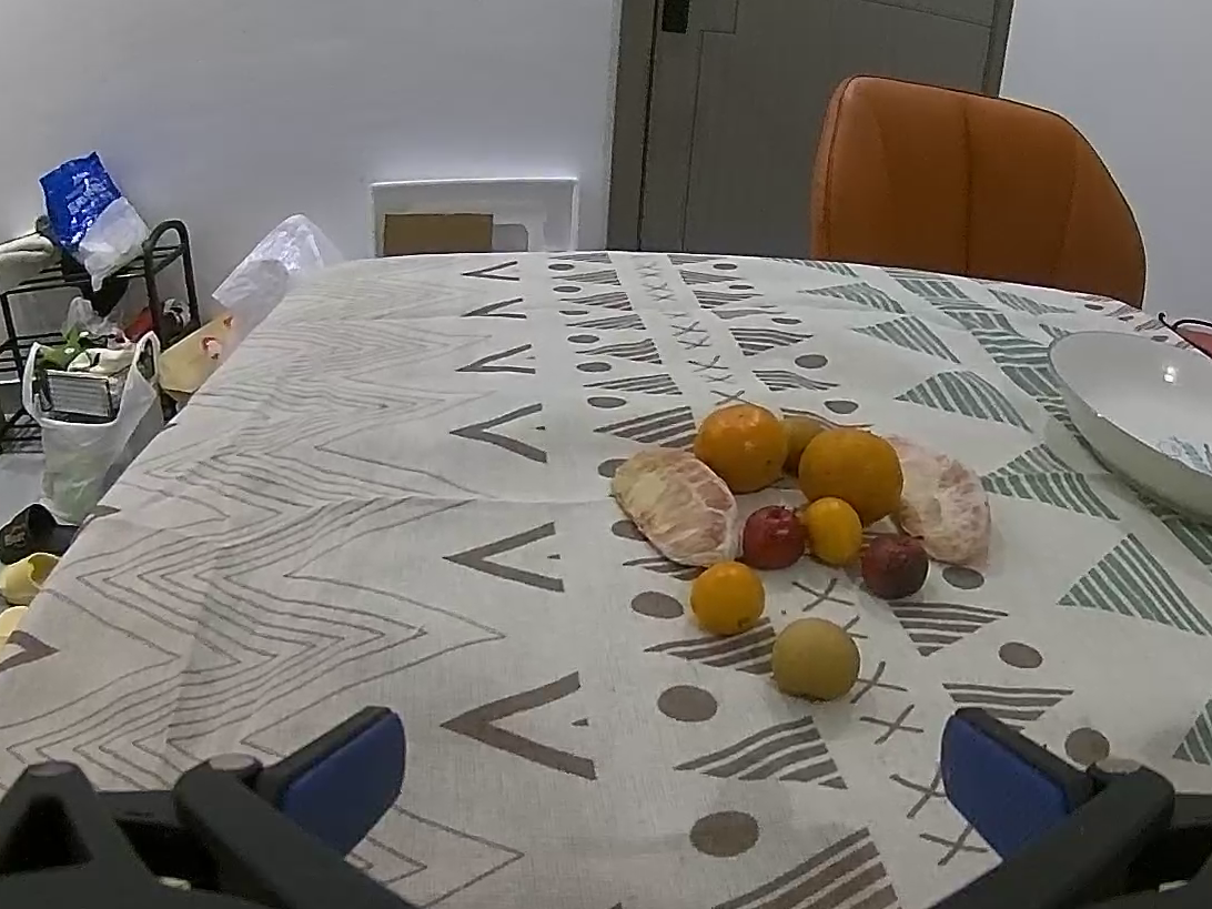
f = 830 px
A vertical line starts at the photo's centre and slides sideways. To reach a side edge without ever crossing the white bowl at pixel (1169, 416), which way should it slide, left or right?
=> left
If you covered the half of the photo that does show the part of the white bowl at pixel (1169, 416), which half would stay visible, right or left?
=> left
